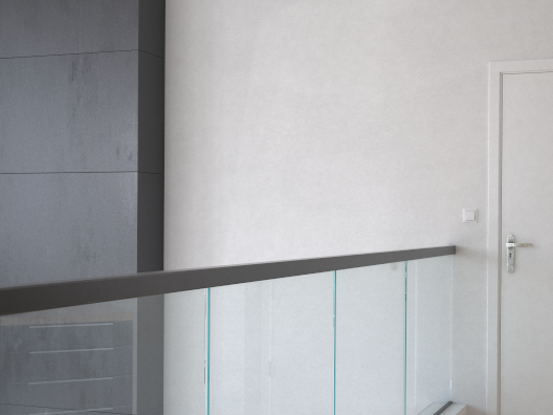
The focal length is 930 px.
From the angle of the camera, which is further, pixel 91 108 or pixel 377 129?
pixel 91 108

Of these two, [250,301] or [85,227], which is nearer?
[250,301]

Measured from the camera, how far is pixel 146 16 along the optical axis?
18.9 feet

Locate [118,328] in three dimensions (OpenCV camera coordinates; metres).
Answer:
(-0.34, 0.27, 2.05)

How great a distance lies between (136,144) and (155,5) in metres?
0.90

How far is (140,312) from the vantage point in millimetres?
2139

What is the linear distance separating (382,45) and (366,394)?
2.42 meters

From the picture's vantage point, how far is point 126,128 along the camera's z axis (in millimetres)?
5710

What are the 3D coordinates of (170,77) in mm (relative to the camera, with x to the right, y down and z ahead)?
(-670, -825, 5965)

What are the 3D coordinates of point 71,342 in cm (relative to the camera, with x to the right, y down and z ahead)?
(-41, 27, 190)

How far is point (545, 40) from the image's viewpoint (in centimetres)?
506

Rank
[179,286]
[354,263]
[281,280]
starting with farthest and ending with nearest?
[354,263]
[281,280]
[179,286]

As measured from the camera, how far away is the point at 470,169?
5205 millimetres

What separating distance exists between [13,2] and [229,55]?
1.45 meters

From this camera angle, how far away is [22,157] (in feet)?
19.7

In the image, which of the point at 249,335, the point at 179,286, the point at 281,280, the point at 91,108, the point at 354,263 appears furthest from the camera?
the point at 91,108

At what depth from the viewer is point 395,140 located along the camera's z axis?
212 inches

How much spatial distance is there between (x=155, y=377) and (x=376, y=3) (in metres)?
3.72

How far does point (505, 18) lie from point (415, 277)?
65.6 inches

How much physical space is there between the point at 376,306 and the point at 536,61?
78.4 inches

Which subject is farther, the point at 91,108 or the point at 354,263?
the point at 91,108

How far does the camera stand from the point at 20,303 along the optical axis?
172cm

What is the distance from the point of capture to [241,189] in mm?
5757
